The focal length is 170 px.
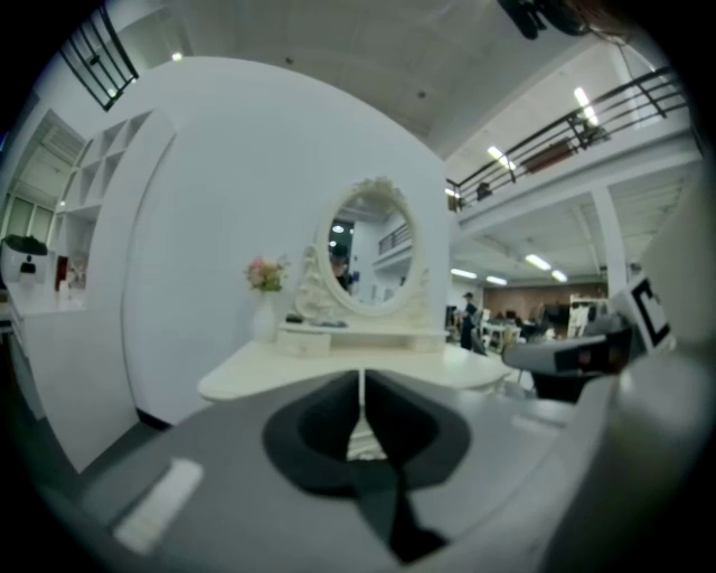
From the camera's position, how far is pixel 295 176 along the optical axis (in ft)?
2.328

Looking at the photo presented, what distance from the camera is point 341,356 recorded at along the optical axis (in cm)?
56.4

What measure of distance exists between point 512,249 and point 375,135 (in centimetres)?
396.4

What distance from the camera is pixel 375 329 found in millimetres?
687

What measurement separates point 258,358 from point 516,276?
6687 millimetres

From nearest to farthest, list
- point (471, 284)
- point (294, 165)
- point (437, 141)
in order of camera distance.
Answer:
point (294, 165) → point (437, 141) → point (471, 284)

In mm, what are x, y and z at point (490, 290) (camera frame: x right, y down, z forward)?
(4654, 127, 5086)

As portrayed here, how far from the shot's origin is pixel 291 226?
2.316ft

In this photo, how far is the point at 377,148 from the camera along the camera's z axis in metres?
0.829

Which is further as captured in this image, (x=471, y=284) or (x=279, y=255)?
(x=471, y=284)

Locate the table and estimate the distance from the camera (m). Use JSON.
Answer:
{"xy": [335, 364], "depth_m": 0.483}

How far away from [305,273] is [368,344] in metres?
0.411

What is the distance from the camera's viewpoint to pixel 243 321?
64.8cm

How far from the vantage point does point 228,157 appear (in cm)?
61.7

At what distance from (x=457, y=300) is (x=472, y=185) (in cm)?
328.5

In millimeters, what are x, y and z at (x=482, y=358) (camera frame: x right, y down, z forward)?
(528, 307, 593)

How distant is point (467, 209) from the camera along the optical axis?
8.820ft

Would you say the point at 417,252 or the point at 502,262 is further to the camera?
the point at 502,262
